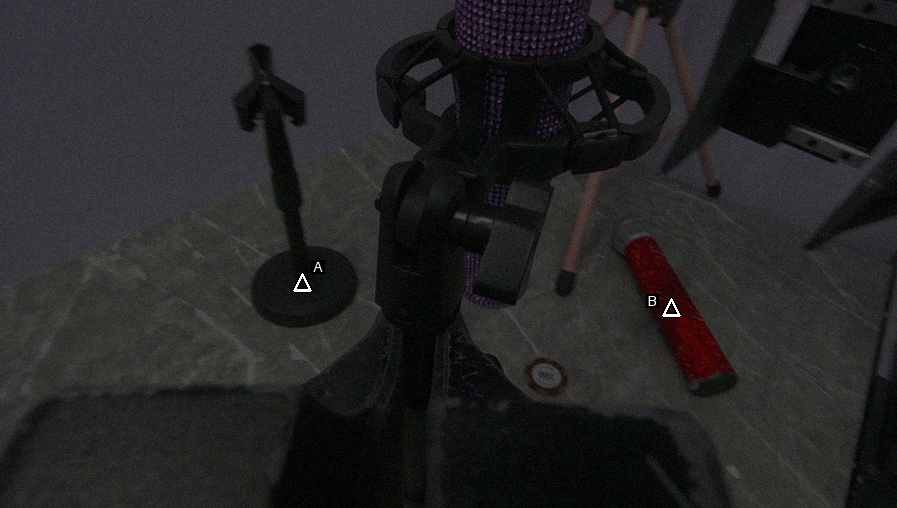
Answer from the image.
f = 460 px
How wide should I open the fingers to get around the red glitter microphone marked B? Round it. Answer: Around 4 cm.
